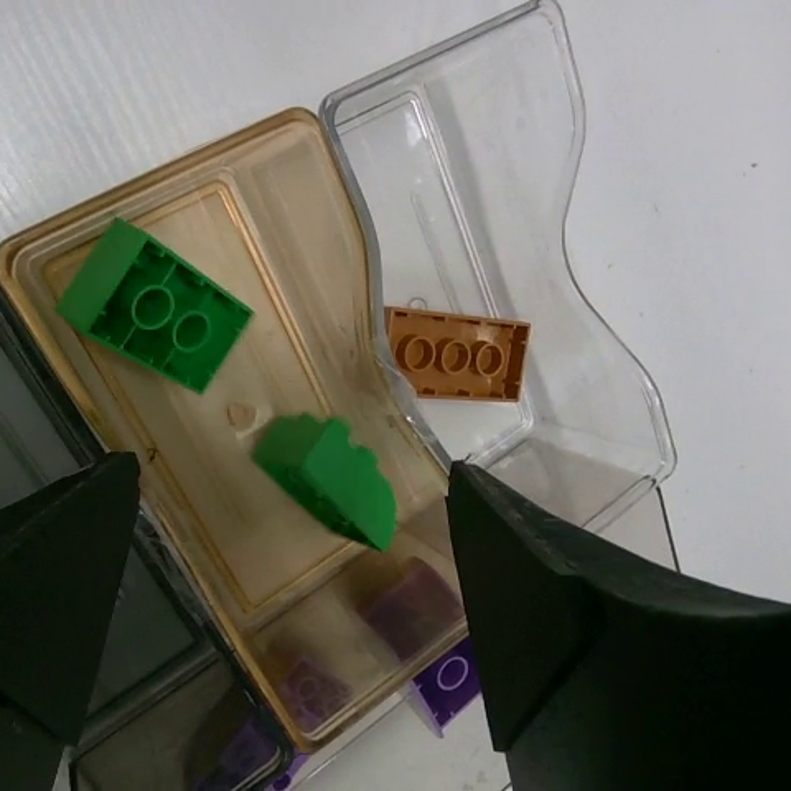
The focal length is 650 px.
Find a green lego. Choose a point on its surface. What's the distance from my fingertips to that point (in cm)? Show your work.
Where the fingertips would meet: at (288, 474), depth ≈ 14.9 cm
Green lego: at (137, 297), depth ≈ 17.1 cm
Forward = object depth - fingertip depth = 17.1 - 14.9 = 2.2 cm
Right of the fingertips ≈ -4.1 cm
Down from the fingertips ≈ -4.4 cm
Distance = √(forward² + right² + down²) = √(2.2² + (-4.1)² + (-4.4)²) = 6.4 cm
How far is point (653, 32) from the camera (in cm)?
27.2
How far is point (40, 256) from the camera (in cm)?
13.8
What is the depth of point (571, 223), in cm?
27.1
